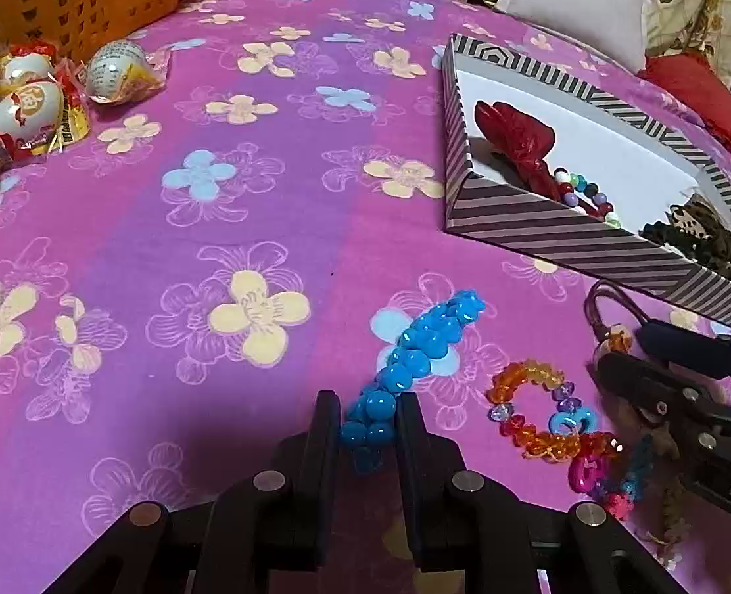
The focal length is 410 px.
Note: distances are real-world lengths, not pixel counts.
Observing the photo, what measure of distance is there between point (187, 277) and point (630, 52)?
1062mm

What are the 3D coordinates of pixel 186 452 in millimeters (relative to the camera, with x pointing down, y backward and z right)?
(51, -117, -59)

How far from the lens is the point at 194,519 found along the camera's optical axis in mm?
64

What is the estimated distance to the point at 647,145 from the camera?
1.088ft

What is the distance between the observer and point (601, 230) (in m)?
0.17

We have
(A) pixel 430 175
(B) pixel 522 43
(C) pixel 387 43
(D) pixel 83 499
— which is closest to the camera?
(D) pixel 83 499

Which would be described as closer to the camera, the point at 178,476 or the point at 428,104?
the point at 178,476

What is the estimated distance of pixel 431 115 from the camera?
0.26 m

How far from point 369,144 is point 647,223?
0.21 meters

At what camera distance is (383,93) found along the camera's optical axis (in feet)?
0.89

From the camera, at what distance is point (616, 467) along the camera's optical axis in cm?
13.5

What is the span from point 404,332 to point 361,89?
0.662 ft

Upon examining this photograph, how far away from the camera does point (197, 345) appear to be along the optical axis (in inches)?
5.49

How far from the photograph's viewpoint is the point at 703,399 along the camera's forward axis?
0.11 meters

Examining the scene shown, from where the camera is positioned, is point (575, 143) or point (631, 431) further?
point (575, 143)

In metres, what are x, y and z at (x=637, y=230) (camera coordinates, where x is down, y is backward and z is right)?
(-0.049, -0.238, 0.193)

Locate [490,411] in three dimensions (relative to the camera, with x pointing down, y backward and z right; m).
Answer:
(0.043, -0.145, 0.048)

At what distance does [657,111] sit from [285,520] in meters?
0.70

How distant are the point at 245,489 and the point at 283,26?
409mm

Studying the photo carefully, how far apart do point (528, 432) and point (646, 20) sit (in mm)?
1221

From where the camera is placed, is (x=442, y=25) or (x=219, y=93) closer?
(x=219, y=93)

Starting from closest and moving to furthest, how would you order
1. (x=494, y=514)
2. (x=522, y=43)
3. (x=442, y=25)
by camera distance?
1. (x=494, y=514)
2. (x=442, y=25)
3. (x=522, y=43)

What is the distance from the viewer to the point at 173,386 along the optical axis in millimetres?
129
